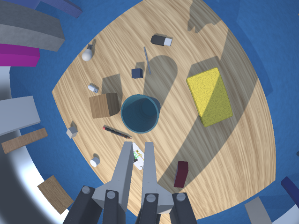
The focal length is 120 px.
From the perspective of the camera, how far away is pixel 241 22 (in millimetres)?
668

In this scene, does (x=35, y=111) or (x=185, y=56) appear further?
(x=35, y=111)

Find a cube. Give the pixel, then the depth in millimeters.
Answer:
(137, 73), 268 millimeters

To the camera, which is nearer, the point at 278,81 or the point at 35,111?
the point at 278,81

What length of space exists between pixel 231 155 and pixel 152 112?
0.260m

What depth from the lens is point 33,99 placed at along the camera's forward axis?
1.563 m

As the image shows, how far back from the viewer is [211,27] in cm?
22.1

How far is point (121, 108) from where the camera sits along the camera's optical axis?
8.30 inches

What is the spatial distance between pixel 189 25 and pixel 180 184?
0.422 meters

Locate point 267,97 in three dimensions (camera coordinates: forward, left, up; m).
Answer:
(0.742, -1.162, 0.146)

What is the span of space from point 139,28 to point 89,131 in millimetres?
355

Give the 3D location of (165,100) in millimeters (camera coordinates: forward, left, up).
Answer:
(286, -40, 28)

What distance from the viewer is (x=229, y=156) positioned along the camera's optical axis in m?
0.268

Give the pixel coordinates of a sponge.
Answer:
(210,96)

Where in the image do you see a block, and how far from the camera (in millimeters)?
(104, 105), 265 millimeters

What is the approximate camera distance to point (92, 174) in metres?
1.423

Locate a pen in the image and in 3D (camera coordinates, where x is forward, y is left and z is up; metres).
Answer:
(116, 132), at (0.326, 0.095, -0.060)

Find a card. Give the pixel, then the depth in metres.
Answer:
(138, 157), 0.332 metres

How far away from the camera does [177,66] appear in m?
0.264

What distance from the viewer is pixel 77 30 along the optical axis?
42.60 inches

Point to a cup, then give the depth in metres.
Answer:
[141, 113], 0.284 metres

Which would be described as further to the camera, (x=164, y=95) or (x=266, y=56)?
(x=266, y=56)

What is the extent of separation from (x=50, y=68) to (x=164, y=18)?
1.938 metres
